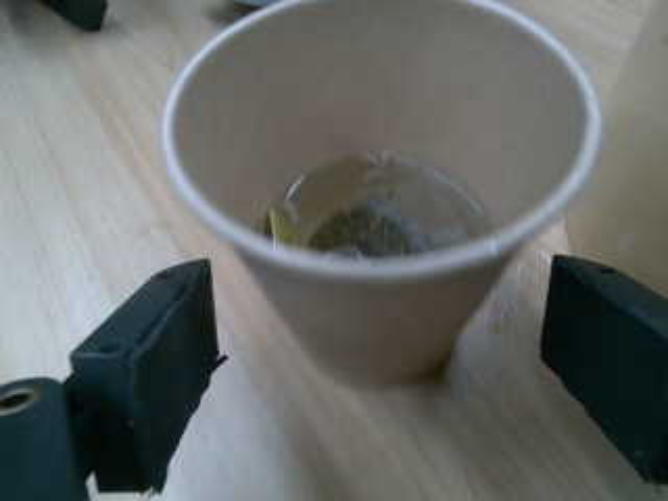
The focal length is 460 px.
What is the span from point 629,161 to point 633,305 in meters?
0.06

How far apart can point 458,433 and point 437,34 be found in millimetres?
101

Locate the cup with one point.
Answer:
[380, 197]

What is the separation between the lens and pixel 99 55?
240 mm

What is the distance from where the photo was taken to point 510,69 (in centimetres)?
9.6

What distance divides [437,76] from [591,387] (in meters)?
0.07

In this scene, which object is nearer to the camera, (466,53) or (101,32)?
(466,53)

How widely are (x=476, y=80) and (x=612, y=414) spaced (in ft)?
0.24

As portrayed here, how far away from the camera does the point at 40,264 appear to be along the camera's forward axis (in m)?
0.17

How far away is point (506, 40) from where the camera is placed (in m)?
0.09

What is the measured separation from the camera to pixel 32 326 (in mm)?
151

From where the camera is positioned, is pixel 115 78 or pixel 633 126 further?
pixel 115 78

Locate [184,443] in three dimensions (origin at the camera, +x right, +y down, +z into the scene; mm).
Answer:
(-41, 54, 126)

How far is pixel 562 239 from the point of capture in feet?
0.51

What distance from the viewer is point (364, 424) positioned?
0.412 ft

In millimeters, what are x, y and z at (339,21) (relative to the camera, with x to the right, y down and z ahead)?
(1, -52, 102)

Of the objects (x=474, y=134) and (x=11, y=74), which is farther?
(x=11, y=74)

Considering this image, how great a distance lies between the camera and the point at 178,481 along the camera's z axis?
0.12 m
